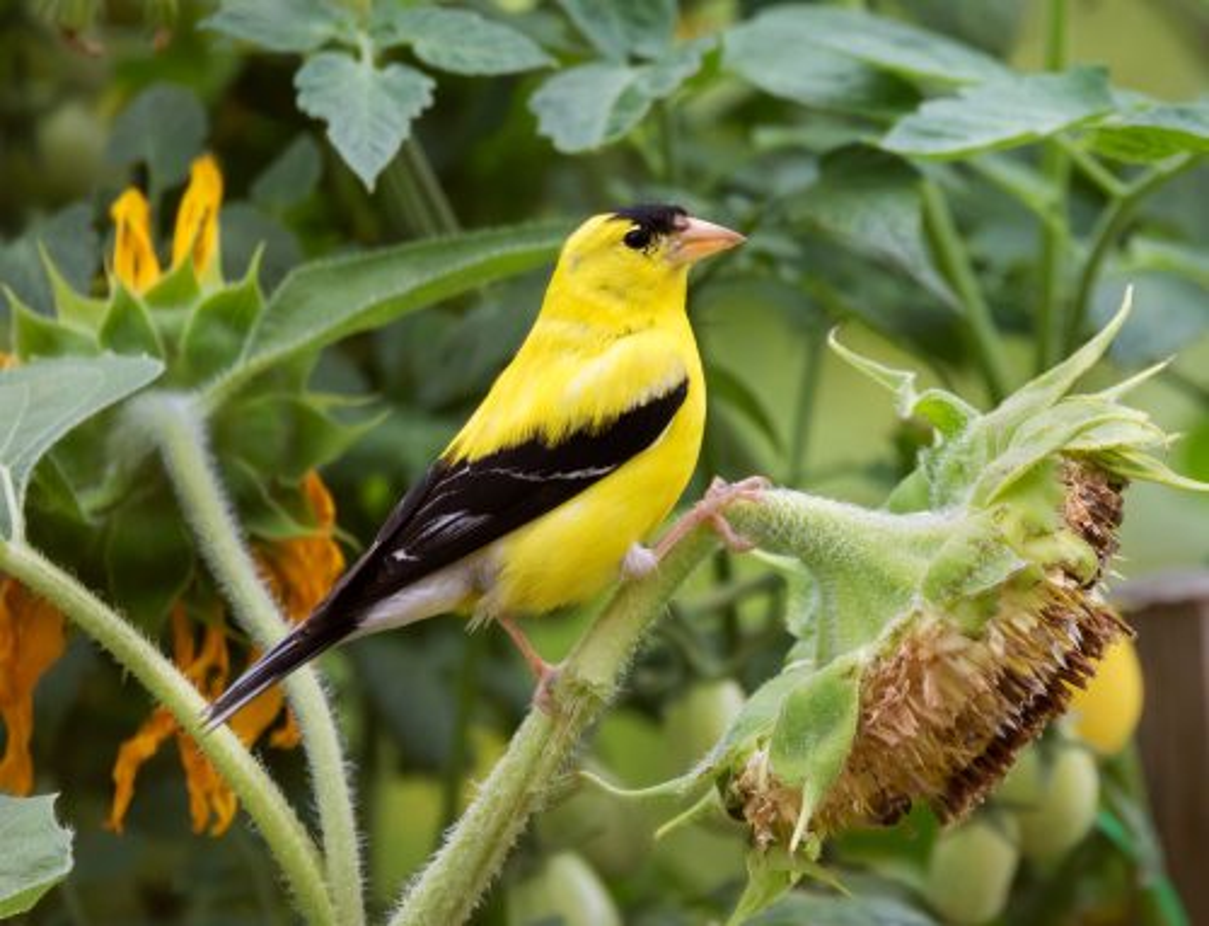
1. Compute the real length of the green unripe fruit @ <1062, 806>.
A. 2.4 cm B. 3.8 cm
A.
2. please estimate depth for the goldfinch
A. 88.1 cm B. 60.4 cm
B.
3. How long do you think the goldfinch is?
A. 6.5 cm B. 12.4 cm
B.
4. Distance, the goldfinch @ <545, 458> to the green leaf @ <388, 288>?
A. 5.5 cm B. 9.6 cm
A.
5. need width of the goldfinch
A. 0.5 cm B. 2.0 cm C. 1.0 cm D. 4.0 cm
D.
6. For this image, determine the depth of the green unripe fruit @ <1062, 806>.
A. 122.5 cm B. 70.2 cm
B.
